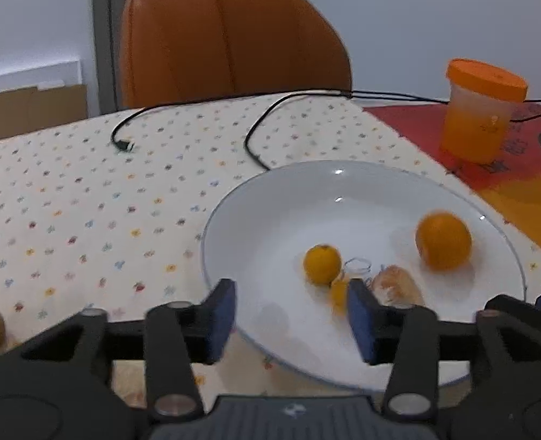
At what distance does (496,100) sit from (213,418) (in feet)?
1.436

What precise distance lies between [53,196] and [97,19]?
4.419 feet

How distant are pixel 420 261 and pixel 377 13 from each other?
3.800 feet

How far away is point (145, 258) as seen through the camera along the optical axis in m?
0.272

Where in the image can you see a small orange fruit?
(340,290)

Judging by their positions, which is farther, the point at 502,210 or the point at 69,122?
the point at 69,122

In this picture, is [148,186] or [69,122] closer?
[148,186]

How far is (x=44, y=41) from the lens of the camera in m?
1.294

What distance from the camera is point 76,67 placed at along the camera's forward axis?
4.565 feet

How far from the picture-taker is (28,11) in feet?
3.911

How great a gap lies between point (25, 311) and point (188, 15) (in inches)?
20.85

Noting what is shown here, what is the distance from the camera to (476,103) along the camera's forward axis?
15.33 inches

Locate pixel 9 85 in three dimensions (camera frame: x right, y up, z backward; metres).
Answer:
(-1.065, 0.518, -1.295)

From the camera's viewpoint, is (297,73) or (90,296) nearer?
(90,296)

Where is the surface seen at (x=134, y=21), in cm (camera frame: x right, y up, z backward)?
(-20.0, 28.1, -50.1)

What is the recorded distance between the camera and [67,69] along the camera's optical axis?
1.379 m

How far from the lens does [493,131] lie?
0.401m

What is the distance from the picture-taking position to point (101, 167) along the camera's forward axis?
1.211ft
